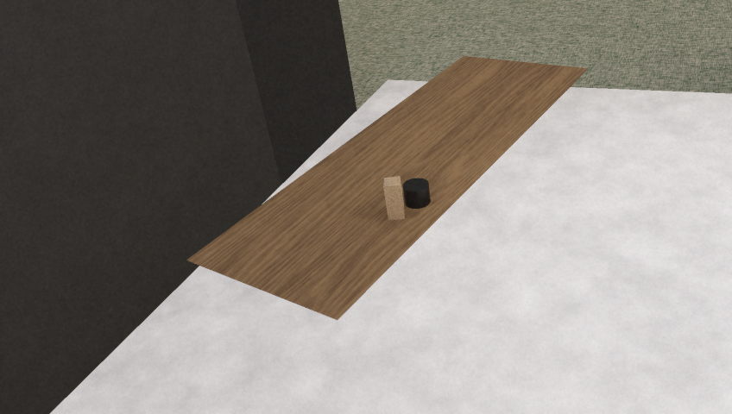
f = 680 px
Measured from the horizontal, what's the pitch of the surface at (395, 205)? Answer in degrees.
Around 90 degrees.
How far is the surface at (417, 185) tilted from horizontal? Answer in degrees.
Around 1 degree.
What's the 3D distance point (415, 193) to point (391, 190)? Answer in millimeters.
Around 40 millimeters.
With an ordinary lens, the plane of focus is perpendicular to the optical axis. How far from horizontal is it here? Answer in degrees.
Around 58 degrees.
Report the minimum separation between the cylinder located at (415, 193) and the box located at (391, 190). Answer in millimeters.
Around 8 millimeters.
